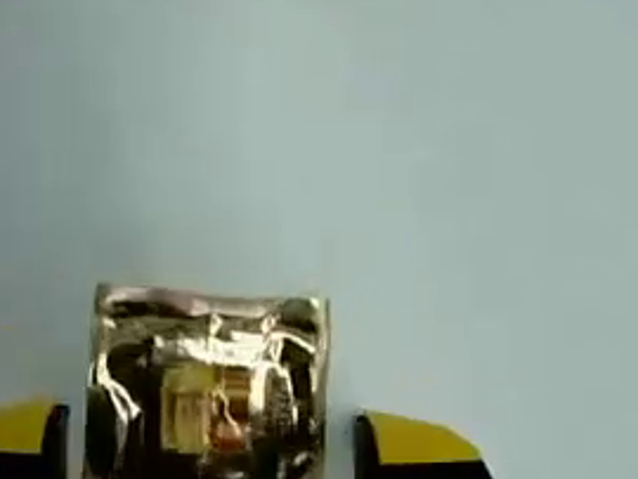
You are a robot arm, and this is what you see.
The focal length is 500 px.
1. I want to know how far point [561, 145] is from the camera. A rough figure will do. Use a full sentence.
Looking through the camera, point [561, 145] is about 186 millimetres away.
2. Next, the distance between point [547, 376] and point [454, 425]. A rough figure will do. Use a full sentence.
Measured in 3D, the distance from point [547, 376] to point [454, 425] is 39 millimetres.
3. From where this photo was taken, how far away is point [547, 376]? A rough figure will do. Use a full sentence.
Seen from the camera, point [547, 376] lies at a depth of 152 millimetres.
